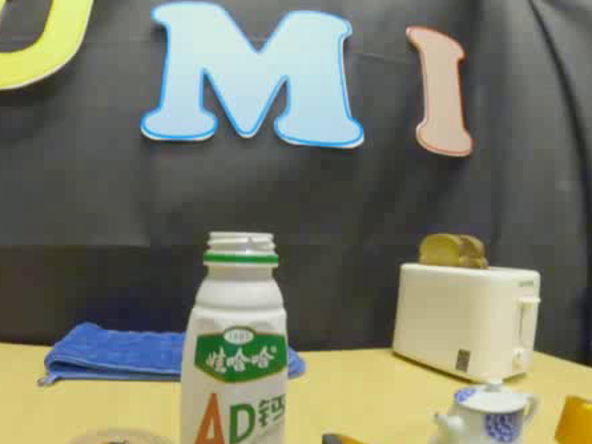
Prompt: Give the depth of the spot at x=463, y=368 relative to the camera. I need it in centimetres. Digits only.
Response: 52.8

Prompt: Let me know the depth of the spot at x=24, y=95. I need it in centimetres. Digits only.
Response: 59.5

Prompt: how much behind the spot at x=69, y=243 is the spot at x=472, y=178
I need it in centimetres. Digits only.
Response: 20.9

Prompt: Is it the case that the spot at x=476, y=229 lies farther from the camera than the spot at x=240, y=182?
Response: yes

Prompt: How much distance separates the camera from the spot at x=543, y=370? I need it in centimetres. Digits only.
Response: 54.6

